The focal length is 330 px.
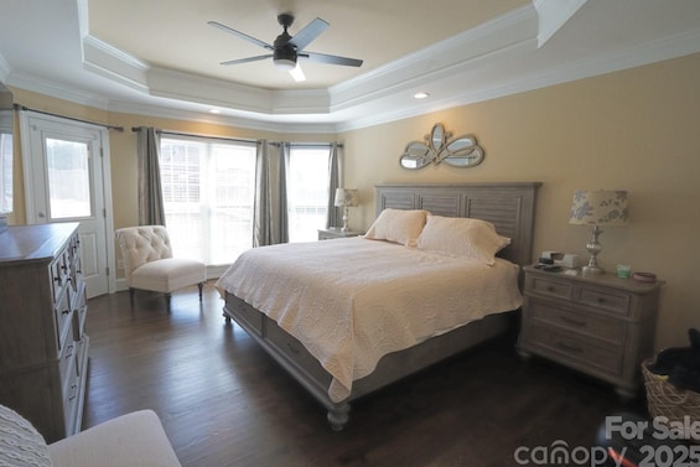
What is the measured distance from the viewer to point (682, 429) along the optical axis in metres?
1.91

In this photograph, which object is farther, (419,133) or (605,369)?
(419,133)

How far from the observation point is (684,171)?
2.36 meters

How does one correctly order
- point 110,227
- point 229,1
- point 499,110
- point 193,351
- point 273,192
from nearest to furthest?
point 229,1 < point 193,351 < point 499,110 < point 110,227 < point 273,192

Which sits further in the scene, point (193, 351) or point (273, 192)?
point (273, 192)

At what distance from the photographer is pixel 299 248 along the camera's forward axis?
3.25m

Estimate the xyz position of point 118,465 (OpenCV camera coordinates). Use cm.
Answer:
(-74, 74, 104)

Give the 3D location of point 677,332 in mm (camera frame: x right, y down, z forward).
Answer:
(2288, 690, 2432)

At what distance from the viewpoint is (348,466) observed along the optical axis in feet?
5.70

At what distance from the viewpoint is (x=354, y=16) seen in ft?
8.56

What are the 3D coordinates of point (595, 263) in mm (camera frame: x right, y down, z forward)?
(1881, 224, 2627)

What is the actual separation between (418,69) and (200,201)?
3.50m

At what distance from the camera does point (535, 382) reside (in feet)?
8.37

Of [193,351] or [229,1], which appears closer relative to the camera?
[229,1]

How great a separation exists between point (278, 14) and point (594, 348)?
345 cm

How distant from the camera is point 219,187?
4973 millimetres

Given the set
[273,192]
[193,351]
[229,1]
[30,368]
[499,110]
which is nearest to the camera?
[30,368]

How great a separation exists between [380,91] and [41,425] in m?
3.79

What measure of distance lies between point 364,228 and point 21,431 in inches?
180

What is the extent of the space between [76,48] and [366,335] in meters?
3.19

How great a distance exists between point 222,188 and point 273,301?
10.2 ft

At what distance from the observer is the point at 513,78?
3.18 meters

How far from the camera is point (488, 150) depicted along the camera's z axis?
3513 mm
